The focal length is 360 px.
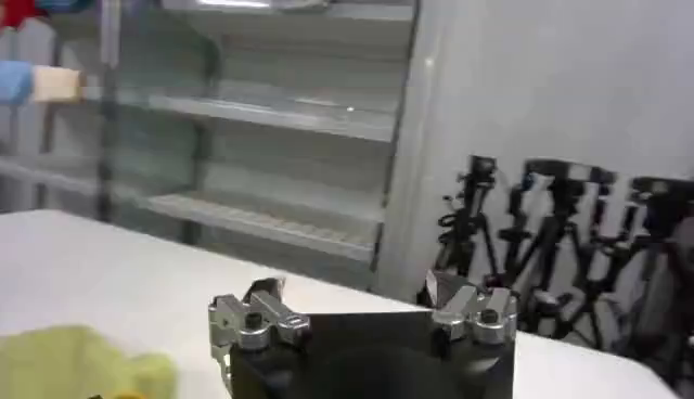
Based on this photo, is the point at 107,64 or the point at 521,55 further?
the point at 521,55

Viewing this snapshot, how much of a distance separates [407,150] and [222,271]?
977 mm

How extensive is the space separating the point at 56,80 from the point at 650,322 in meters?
2.119

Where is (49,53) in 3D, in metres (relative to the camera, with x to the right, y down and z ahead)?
(-1.489, -0.752, 1.754)

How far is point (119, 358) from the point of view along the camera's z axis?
36.6 centimetres

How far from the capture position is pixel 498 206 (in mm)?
1466

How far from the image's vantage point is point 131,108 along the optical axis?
1224 millimetres

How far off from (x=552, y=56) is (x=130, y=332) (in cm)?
161.1

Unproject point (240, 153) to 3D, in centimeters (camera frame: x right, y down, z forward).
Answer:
(-48.6, -23.1, 157.0)

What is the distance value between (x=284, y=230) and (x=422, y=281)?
68.5 centimetres

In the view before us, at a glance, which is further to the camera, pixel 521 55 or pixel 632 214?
pixel 521 55

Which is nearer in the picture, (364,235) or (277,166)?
(364,235)

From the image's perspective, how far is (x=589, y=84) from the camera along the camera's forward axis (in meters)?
1.378

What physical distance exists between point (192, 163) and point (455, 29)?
4.107 feet

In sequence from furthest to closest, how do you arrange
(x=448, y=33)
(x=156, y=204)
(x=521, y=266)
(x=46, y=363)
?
(x=448, y=33)
(x=156, y=204)
(x=521, y=266)
(x=46, y=363)

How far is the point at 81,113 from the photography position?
1.761m

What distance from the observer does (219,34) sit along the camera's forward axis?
57.55 inches

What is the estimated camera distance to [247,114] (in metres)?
1.142

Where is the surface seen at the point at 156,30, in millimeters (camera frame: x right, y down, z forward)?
(-686, -618, 1254)

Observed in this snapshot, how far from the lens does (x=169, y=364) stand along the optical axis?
0.363 metres

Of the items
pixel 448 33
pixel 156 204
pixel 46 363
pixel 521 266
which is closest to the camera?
pixel 46 363

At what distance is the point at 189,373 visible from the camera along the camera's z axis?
1.195 ft

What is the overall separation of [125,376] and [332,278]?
3.808 ft
